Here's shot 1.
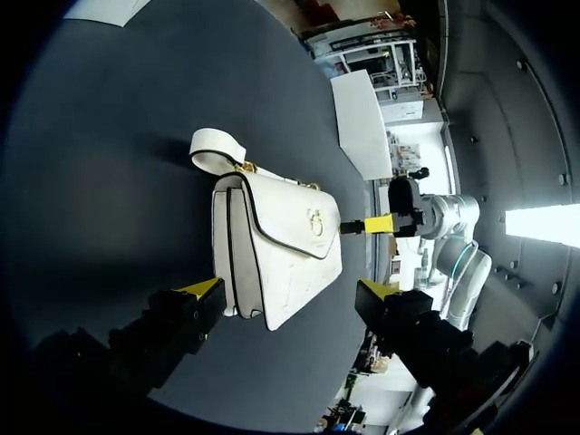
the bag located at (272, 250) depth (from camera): 16.4 cm.
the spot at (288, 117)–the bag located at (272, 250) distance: 25.1 cm.
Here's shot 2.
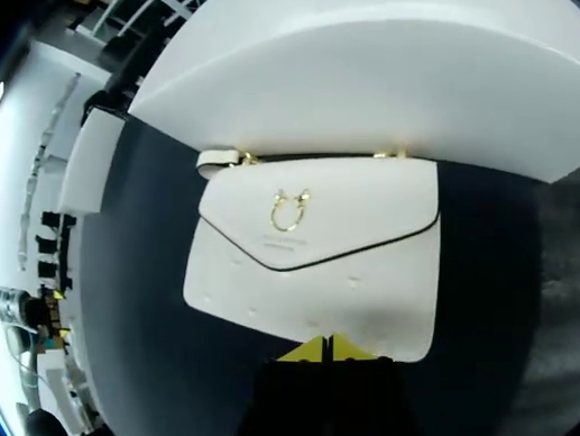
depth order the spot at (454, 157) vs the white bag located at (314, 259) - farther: The spot at (454, 157).
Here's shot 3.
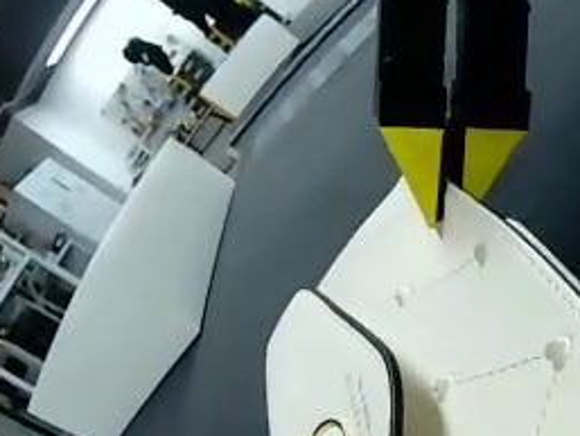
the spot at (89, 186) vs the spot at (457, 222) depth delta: 484.5 cm.
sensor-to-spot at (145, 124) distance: 535.3 cm.
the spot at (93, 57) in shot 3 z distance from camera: 504.9 cm.
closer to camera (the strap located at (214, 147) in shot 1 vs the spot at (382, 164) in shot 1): The strap located at (214, 147) in shot 1.
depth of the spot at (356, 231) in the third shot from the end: 30.7 cm.
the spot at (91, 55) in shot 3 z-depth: 502.7 cm.
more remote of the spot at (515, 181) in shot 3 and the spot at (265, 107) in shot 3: The spot at (265, 107) in shot 3.
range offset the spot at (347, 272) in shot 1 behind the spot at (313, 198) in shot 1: 29.7 cm.
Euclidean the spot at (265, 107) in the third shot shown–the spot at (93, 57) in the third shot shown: 468.8 cm.
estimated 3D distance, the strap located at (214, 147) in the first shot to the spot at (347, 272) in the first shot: 51.8 cm.
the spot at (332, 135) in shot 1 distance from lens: 51.5 cm.
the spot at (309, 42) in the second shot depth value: 10.0 cm.
